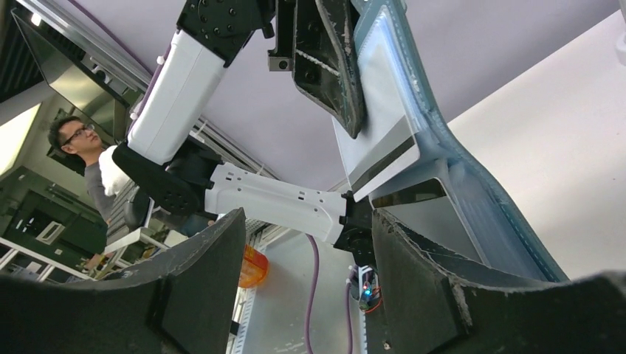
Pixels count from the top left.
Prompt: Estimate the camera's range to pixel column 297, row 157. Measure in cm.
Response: 80.2 cm

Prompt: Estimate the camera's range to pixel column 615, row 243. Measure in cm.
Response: 33.2 cm

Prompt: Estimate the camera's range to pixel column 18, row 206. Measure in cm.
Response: 417.2 cm

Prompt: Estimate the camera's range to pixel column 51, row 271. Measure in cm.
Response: 290.5 cm

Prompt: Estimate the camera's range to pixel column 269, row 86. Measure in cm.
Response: 68.4 cm

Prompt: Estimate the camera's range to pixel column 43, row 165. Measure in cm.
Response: 431.0 cm

